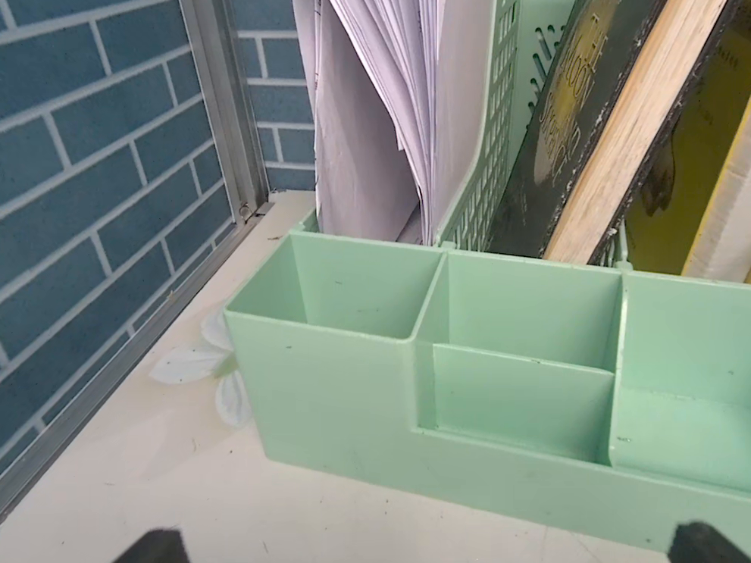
1. Does the TCP fall short of the mint-green file organizer located at 500,467 after 71 mm along its heading? Write 1 for yes and 0 for no.
1
2. Which side would I find the mint-green file organizer located at 500,467 on relative to my fingers, left or right?
right
